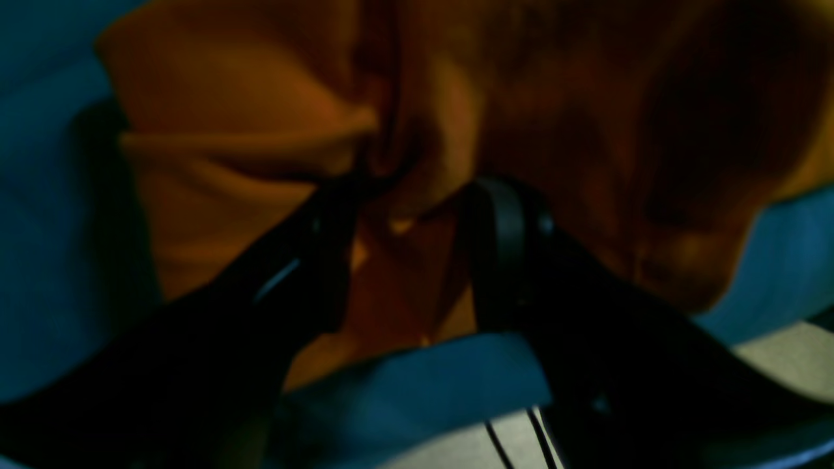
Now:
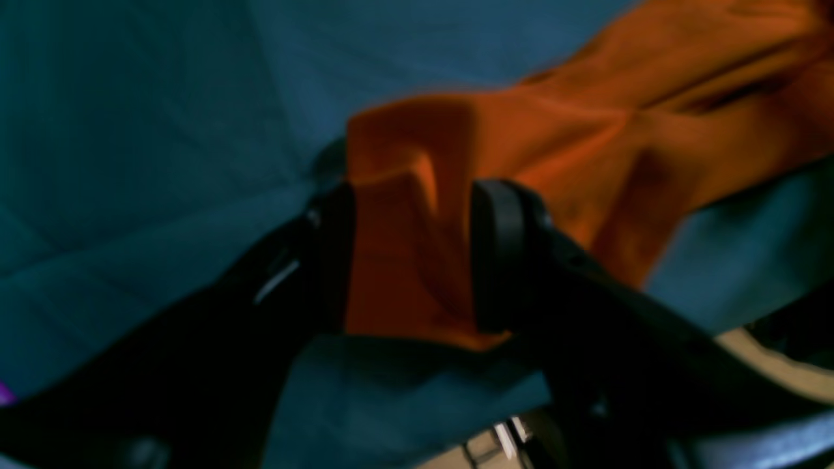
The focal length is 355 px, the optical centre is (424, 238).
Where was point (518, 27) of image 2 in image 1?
out of view
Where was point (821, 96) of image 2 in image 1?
out of view
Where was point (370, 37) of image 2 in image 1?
out of view
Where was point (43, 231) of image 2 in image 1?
out of view
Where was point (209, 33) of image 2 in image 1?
out of view
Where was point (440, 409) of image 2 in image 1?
[460, 386]
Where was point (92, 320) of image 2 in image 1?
out of view
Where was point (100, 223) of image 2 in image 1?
out of view
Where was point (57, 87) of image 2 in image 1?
out of view
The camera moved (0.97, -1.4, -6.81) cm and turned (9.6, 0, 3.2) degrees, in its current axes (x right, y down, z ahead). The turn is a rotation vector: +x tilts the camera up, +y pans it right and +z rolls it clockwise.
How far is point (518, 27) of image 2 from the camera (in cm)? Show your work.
Same point in image 1: out of view, so can't triangulate
Depth by eye ≈ 20.2 cm
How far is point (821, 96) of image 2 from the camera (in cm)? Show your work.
Same point in image 1: out of view, so can't triangulate
Depth by eye ≈ 20.7 cm
